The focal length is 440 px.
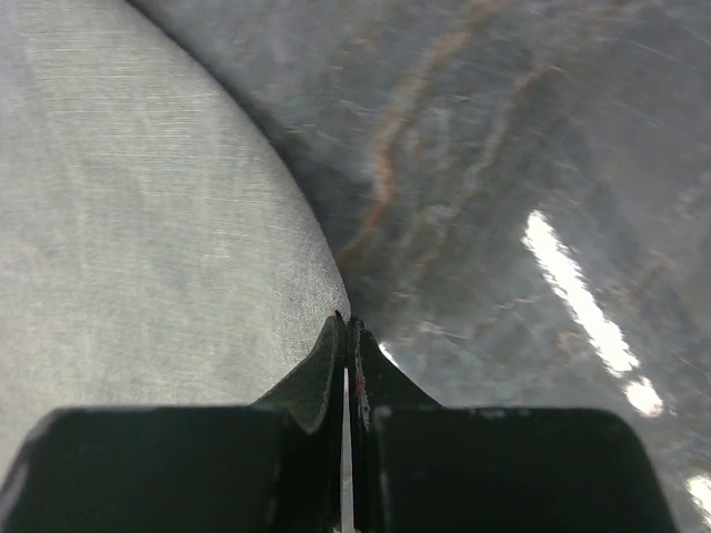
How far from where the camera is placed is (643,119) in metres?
0.145

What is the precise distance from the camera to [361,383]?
0.090m

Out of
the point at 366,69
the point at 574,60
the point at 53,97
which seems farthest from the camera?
the point at 53,97

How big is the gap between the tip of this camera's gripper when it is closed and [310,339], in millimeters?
45

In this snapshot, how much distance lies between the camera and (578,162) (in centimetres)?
15.3

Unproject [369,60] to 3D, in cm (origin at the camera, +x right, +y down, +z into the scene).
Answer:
(0.6, -8.0, 16.7)

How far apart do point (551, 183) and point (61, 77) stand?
0.221 meters

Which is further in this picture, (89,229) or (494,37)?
(89,229)

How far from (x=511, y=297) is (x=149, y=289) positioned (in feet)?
0.555

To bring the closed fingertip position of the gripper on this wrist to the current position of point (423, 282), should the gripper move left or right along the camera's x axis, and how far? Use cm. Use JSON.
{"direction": "right", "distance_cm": 3.1}

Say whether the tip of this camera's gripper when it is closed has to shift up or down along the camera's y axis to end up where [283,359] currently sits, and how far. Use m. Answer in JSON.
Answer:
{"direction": "down", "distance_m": 0.021}

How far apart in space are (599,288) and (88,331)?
0.244 m

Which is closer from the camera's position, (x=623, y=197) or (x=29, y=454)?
(x=29, y=454)

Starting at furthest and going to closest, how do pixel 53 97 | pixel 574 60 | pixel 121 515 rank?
pixel 53 97 → pixel 574 60 → pixel 121 515

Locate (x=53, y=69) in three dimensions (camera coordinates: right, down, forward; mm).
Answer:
(-140, -93, 201)

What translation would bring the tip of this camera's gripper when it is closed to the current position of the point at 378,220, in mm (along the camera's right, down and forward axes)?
(12, -40, 30)

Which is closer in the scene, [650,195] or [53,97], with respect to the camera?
[650,195]

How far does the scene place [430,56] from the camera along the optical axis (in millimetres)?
160

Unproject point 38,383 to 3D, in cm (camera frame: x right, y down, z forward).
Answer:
(-18.2, 6.7, 24.8)

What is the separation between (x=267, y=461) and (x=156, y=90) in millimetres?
200

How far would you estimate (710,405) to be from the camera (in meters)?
0.158

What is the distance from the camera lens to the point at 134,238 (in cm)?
21.1

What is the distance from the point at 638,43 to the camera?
141 millimetres

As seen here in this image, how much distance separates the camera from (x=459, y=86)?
0.523 feet

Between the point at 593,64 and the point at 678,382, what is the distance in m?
0.119

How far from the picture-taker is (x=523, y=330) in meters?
0.171

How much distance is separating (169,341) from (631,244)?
0.207 metres
